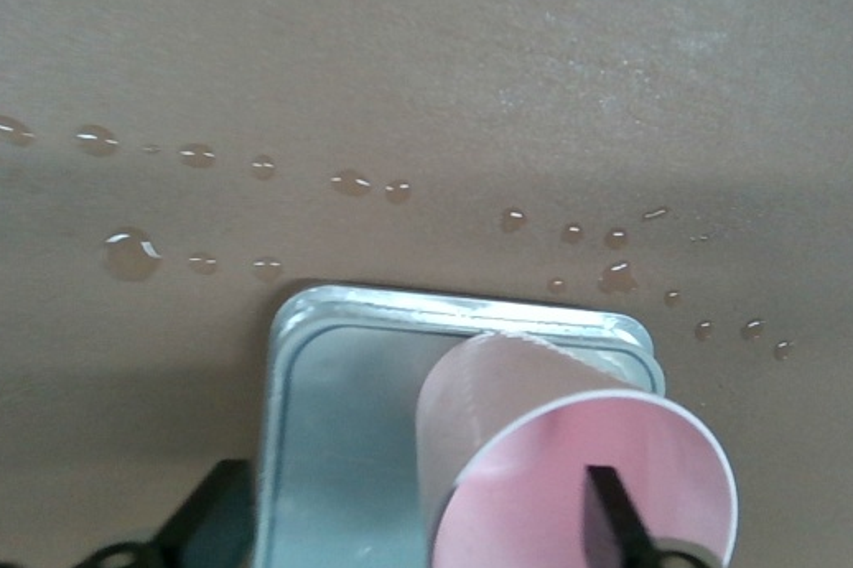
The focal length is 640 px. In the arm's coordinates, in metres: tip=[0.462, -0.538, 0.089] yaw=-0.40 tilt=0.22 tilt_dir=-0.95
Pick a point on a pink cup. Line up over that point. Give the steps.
Pink cup: pixel (522, 530)
Spot straight below the gripper: (418, 506)
Gap right in the picture ≈ 0.035 m
Gap up in the picture ≈ -0.030 m
Picture right, in the arm's axes = (cos(yaw), sin(yaw)) = (cos(-0.40), sin(-0.40)) = (0.921, -0.389)
Picture up, in the arm's axes = (-sin(yaw), cos(yaw)) = (0.389, 0.921)
Move = gap right · picture right + gap up · picture up = 0.035 · (0.921, -0.389) + (-0.030) · (0.389, 0.921) = (0.021, -0.041) m
Goal = tip + move = (0.462, -0.538) + (0.021, -0.041) = (0.483, -0.579) m
Length of the move = √(0.021² + (-0.041)²) = 0.046 m
Lined up before moving (within 0.02 m)? 0.046 ≥ 0.02, so no
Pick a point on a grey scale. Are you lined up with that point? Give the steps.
Grey scale: pixel (340, 489)
Spot straight below the gripper: (418, 506)
Gap right in the picture ≈ -0.020 m
Gap up in the picture ≈ -0.027 m (measured in the arm's xy plane; from this camera angle, the point appears above the landing spot)
Picture right, in the arm's axes = (cos(yaw), sin(yaw)) = (cos(-0.40), sin(-0.40)) = (0.921, -0.389)
Picture up, in the arm's axes = (-sin(yaw), cos(yaw)) = (0.389, 0.921)
Move = gap right · picture right + gap up · picture up = -0.020 · (0.921, -0.389) + (-0.027) · (0.389, 0.921) = (-0.029, -0.017) m
Goal = tip + move = (0.462, -0.538) + (-0.029, -0.017) = (0.433, -0.555) m
Length of the move = √((-0.029)² + (-0.017)²) = 0.034 m
Lined up (within 0.02 m)? 0.034 ≥ 0.02, so no
